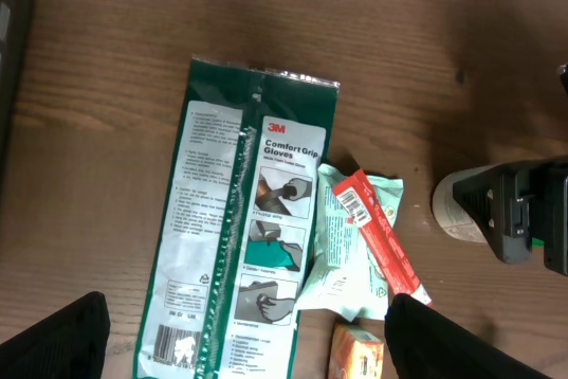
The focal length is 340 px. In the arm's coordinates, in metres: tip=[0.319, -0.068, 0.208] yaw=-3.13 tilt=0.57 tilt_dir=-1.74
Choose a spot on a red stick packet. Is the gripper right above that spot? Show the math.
Red stick packet: pixel (353, 191)
Going straight down, the gripper lands at: (216, 254)
Offset right in the picture ~ 0.112 m
Offset up in the picture ~ 0.055 m
Picture right, in the arm's axes = (cos(yaw), sin(yaw)) = (cos(-3.13), sin(-3.13)) = (-1.000, -0.012)
Picture up, in the arm's axes = (-sin(yaw), cos(yaw)) = (0.012, -1.000)
Move = offset right * picture right + offset up * picture up = 0.112 * (-1.000, -0.012) + 0.055 * (0.012, -1.000) = (-0.111, -0.056) m
New position = tip + move = (0.319, -0.068) + (-0.111, -0.056) = (0.208, -0.124) m
Length of the move = sqrt((-0.111)**2 + (-0.056)**2) = 0.124 m
Lined up (within 0.02 m)? 0.124 >= 0.02, so no
